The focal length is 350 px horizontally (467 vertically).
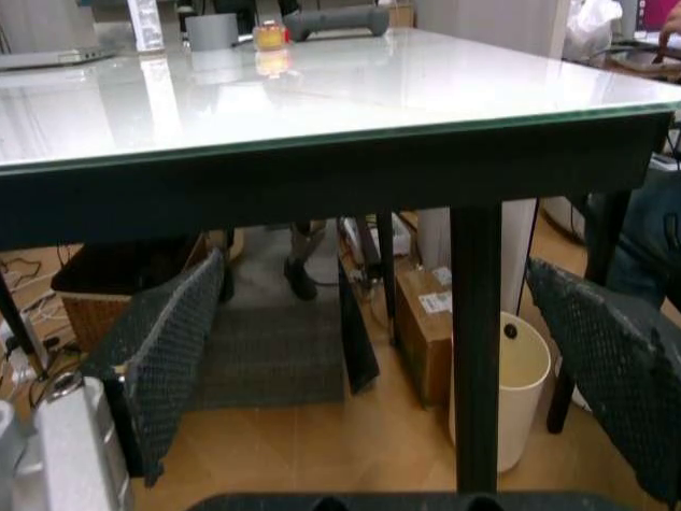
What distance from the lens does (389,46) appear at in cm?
55.5

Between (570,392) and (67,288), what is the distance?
4.787 feet

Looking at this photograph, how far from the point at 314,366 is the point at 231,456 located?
1.002ft

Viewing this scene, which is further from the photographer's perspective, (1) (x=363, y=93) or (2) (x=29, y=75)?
(2) (x=29, y=75)

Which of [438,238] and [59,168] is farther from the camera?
[438,238]

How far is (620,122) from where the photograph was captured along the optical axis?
222mm

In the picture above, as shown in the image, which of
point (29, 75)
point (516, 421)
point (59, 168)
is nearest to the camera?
point (59, 168)

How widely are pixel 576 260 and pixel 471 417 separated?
1.547 m

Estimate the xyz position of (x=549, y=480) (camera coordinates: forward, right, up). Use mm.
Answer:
(917, 550, -444)

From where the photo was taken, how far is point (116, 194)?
0.218 metres

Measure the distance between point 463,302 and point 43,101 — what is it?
479 millimetres

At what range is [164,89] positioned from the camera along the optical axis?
380 mm

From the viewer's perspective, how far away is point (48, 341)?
1.388m

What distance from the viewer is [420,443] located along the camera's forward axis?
100.2 centimetres

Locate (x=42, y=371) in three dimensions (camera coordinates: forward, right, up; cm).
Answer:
(125.7, -109.2, -31.9)

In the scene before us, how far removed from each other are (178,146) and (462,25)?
41.94 inches

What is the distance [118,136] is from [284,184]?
12.6 centimetres

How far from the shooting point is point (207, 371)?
1.081 metres

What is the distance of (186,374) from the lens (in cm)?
9.5

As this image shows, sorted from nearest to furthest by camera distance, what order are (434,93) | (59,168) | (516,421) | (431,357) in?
(59,168)
(434,93)
(516,421)
(431,357)

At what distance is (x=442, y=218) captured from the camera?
1311mm

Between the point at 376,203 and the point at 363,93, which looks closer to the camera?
the point at 376,203

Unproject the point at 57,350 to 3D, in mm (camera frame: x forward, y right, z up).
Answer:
(1347, -1110, -278)
